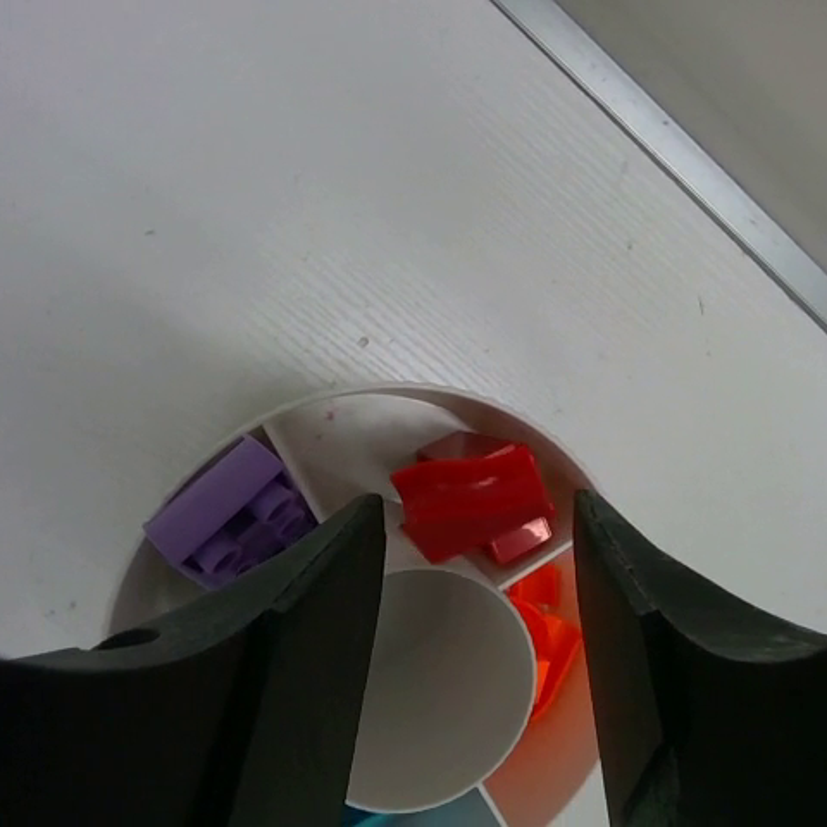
Estimate depth: the metal strip located at 555,33. Measure in cm. -> Around 29.9 cm.
Is the purple lego located at 242,512 at a distance of less than 9 cm from the tips of the gripper fingers? -> Yes.
The metal strip located at 555,33 sideways from the fingers: how far? Measure in cm. -> 3.0 cm right.
